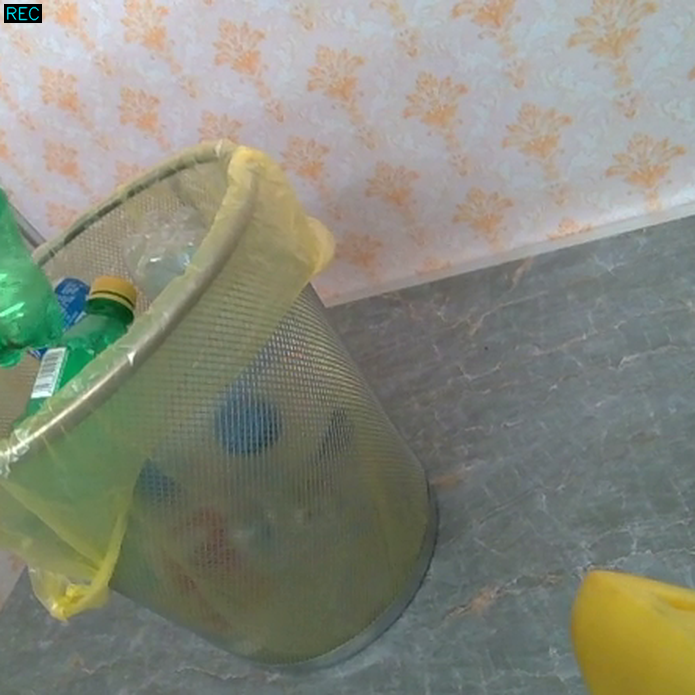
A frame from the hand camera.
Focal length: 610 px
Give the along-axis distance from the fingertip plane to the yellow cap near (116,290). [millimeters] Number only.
301
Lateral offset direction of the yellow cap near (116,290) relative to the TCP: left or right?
left
